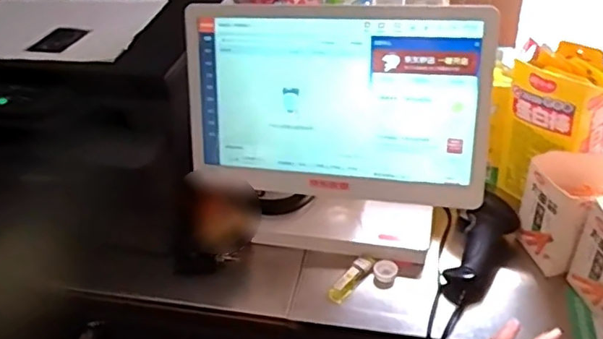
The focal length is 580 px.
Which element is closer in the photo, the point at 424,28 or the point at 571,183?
the point at 424,28

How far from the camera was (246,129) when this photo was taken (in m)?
0.695

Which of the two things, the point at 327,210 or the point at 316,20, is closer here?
the point at 316,20

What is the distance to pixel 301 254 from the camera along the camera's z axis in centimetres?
78.9

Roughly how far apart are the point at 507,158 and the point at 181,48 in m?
0.474

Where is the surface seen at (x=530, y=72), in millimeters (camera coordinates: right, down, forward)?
(285, -121, 717)

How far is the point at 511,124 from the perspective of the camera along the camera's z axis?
783mm

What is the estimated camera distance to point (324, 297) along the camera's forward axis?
2.439 feet

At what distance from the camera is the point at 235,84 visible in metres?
0.681

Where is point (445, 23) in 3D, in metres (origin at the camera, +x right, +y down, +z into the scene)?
(0.154, -0.156, 0.613)

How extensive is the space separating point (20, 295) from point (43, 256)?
0.070m

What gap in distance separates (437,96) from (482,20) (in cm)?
9.3

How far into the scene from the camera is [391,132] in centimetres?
66.6

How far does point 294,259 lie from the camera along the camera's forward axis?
0.799m

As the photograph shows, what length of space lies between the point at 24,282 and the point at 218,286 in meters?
0.316

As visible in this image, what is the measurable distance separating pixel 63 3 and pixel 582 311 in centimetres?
81.0

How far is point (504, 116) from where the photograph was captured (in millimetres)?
783

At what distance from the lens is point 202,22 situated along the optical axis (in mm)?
658

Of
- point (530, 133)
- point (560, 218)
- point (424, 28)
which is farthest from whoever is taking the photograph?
point (530, 133)

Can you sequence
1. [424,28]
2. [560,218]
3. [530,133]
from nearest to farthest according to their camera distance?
[424,28] → [560,218] → [530,133]

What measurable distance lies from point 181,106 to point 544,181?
0.450 m

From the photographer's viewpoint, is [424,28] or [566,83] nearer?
[424,28]

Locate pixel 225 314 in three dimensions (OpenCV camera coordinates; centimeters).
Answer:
(-10.0, 18.9, 75.7)
